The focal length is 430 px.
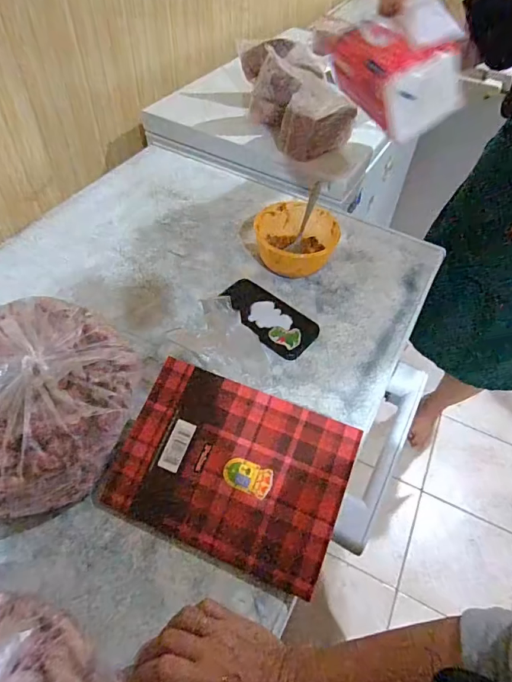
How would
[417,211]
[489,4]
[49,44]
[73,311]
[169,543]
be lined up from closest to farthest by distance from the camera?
[169,543], [73,311], [489,4], [49,44], [417,211]

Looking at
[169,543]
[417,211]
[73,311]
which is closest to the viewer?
[169,543]

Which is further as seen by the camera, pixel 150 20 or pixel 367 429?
pixel 150 20

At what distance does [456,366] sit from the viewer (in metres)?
1.097

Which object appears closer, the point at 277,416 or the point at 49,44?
the point at 277,416

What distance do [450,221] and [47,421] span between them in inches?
35.69

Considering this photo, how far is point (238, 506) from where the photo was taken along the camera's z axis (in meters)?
0.460

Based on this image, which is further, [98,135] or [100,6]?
[98,135]

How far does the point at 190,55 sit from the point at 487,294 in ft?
3.274

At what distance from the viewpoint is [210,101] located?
3.469ft

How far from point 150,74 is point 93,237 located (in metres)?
0.598

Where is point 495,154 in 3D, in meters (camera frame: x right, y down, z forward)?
(0.479, -0.372, 0.833)

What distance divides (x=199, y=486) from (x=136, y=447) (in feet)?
0.278

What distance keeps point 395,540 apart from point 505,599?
0.989 feet

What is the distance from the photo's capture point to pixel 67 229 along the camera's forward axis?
747 millimetres

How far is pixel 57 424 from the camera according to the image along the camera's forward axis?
445 mm

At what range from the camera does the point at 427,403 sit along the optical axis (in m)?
1.456

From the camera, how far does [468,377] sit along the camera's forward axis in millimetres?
1091

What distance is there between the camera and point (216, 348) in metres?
0.570

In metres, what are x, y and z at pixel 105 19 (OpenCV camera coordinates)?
(-0.321, -0.688, 0.906)

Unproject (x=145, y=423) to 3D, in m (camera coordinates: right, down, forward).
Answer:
(-0.125, 0.094, 0.499)

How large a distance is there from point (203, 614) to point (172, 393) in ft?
0.725

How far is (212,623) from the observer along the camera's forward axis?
396 mm
